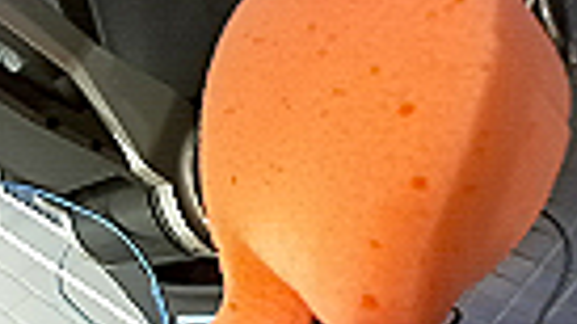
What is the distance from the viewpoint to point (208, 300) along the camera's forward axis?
1.396ft

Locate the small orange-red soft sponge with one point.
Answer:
(385, 153)

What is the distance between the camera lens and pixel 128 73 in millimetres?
277

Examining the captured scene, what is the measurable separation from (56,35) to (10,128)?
0.248ft

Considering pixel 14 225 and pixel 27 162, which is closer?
pixel 27 162

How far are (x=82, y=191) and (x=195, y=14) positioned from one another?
0.653 ft

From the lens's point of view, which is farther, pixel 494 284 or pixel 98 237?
pixel 494 284

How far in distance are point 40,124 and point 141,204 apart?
0.295ft

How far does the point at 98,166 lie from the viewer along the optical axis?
10.42 inches

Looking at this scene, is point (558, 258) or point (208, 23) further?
point (558, 258)

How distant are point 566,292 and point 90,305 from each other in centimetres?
111.3

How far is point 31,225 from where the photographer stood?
1.22 metres

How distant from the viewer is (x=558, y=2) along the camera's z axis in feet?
0.82

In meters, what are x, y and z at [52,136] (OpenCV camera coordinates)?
(-0.160, -0.017, 0.247)

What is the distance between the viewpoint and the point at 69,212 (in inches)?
13.09

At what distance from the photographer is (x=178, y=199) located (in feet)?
0.91

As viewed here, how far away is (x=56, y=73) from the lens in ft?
0.86

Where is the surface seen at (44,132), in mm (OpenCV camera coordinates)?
(-165, -20, 246)
